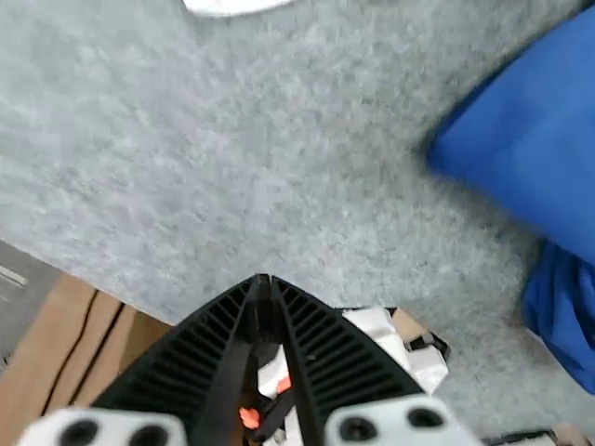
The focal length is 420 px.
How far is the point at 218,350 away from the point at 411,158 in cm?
11.9

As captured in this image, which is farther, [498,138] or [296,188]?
[296,188]

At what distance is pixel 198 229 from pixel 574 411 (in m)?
0.319

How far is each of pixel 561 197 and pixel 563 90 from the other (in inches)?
1.42

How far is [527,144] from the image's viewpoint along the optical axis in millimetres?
142

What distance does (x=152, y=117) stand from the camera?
160 mm

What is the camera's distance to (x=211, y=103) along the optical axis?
159 mm

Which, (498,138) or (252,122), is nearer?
(498,138)

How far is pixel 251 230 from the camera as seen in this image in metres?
0.191

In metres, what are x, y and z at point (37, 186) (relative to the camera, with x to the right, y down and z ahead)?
(-0.100, -0.013, 0.171)

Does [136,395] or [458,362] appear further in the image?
[458,362]

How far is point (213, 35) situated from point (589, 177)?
0.452 feet

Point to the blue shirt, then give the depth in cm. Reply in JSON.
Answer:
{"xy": [530, 139], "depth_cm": 14.1}

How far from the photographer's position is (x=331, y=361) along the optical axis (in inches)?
3.64

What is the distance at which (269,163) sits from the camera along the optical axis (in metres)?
0.174

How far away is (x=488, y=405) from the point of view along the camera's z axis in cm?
29.3

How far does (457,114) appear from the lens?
156mm

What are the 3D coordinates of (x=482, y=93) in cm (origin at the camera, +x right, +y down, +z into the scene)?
(6.7, -4.3, 14.5)
